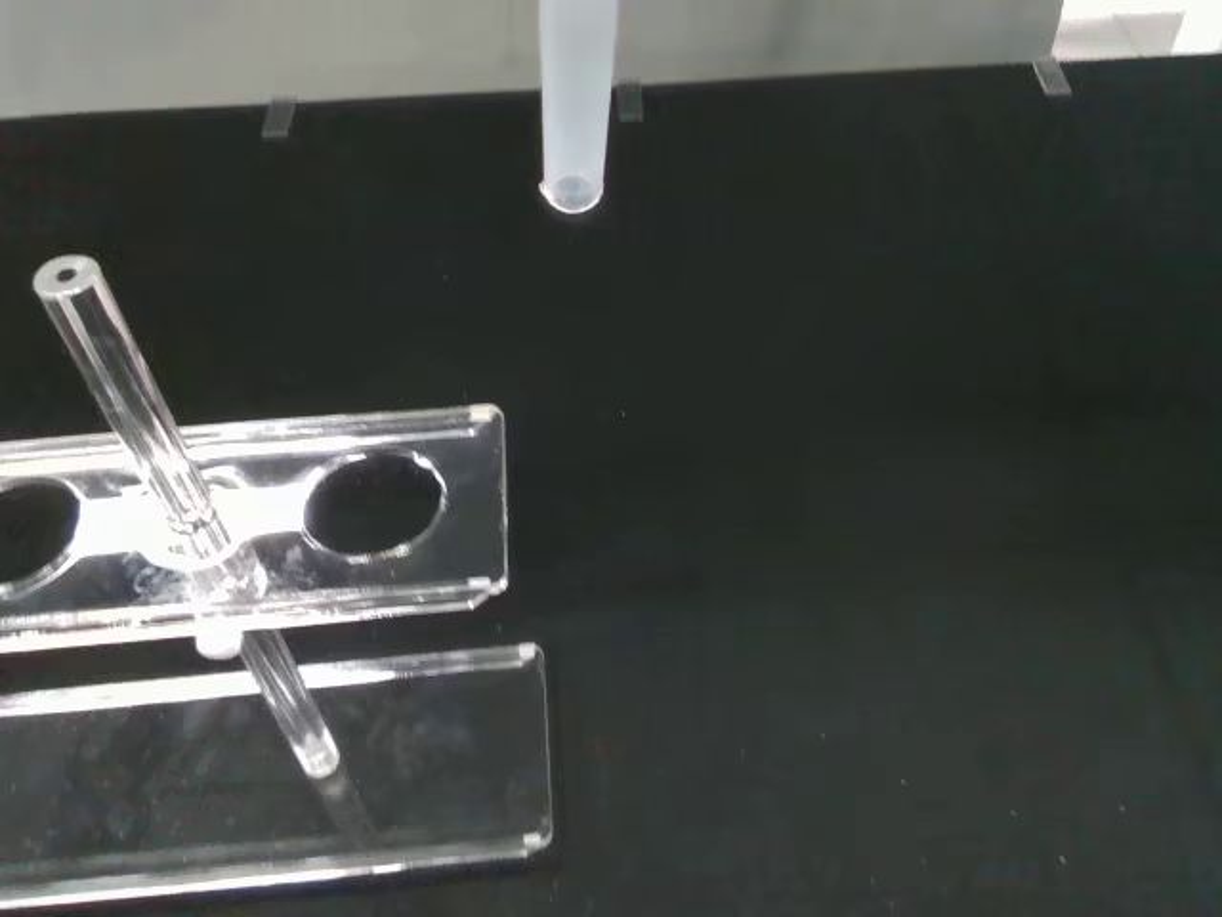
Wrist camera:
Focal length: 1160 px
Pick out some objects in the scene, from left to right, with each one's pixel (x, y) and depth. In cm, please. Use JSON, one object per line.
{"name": "clear acrylic rack", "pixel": [224, 537], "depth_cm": 35.2}
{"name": "gray tape piece", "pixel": [279, 113], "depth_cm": 83.3}
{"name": "gray tape piece", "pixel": [627, 94], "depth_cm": 83.7}
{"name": "gray tape piece", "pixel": [1049, 71], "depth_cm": 84.1}

